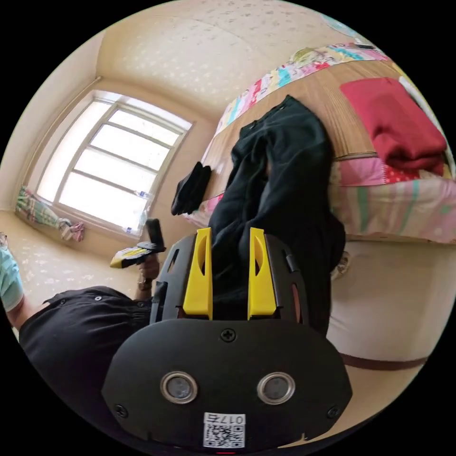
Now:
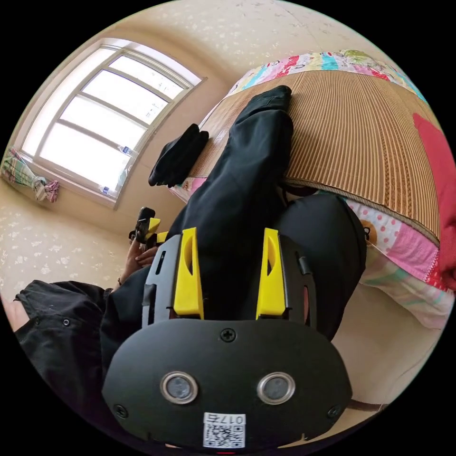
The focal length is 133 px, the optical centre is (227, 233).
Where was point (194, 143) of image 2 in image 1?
[202, 176]
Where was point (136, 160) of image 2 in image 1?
[153, 201]
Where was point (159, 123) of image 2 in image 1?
[166, 167]
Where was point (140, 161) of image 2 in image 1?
[157, 202]
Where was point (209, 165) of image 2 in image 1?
[217, 188]
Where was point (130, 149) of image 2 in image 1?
[146, 193]
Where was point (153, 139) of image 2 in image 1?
[164, 182]
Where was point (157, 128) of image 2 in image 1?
[166, 172]
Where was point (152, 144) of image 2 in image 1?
[165, 186]
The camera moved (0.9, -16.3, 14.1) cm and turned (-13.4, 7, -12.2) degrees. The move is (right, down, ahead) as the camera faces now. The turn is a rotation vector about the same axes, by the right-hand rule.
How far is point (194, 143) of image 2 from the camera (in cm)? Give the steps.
Same point in image 1: (202, 176)
Lens distortion: too large to triangulate
Depth by eye: about 65.7 cm
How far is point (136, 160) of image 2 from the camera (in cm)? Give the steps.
Same point in image 1: (153, 201)
Lens distortion: too large to triangulate
Depth by eye: about 113.1 cm
